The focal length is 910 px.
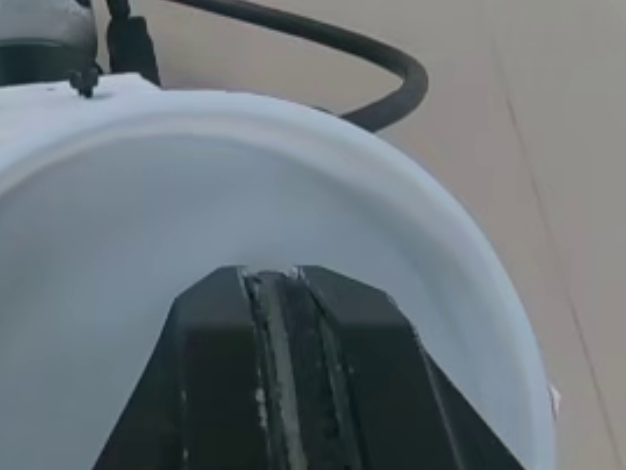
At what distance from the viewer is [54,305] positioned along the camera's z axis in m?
0.09

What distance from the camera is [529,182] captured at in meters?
0.29

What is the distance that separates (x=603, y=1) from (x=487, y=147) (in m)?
0.09

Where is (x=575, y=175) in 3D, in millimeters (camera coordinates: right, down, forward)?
(83, -19, 302)

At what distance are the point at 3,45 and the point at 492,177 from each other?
159mm

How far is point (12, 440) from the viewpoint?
92 mm

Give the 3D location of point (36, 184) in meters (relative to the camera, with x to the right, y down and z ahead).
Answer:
(-0.027, -0.005, 0.087)

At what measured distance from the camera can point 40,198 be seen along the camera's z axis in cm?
8.8

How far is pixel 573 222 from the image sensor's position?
0.29 m

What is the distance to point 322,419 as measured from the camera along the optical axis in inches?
2.68

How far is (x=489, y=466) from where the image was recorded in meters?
0.07

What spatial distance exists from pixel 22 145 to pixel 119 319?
0.072 feet

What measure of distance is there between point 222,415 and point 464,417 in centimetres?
2.0

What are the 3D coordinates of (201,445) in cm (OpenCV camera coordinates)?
(-0.8, 1.5, 6.4)

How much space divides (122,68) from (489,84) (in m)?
0.14

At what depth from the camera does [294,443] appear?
0.215ft

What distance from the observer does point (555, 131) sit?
0.31 metres

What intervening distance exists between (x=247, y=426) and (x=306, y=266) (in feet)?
0.10
